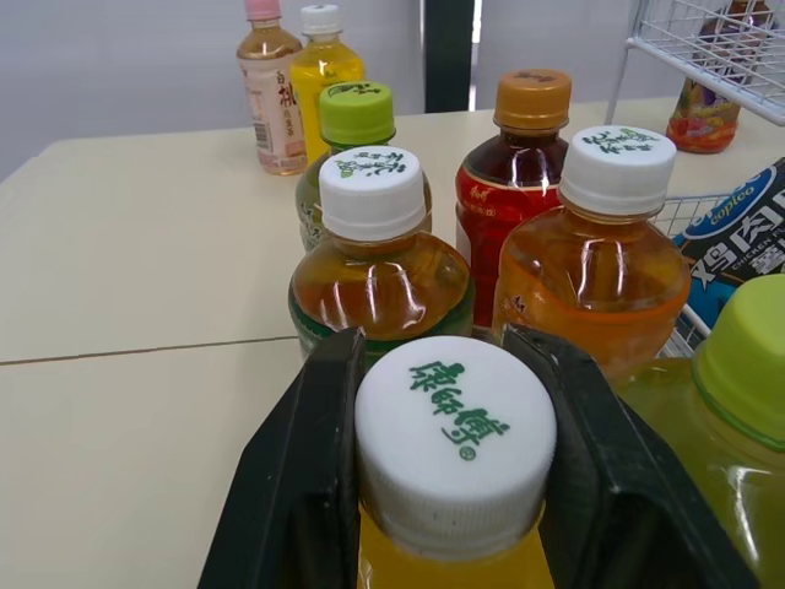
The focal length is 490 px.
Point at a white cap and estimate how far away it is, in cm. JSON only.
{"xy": [456, 420], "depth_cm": 7.2}
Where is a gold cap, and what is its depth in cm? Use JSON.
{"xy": [532, 97], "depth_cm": 19.2}
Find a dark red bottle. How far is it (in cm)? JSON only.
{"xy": [508, 178], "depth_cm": 21.4}
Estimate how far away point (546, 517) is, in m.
0.074
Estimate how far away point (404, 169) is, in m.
0.144
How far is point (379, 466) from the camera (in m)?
0.068
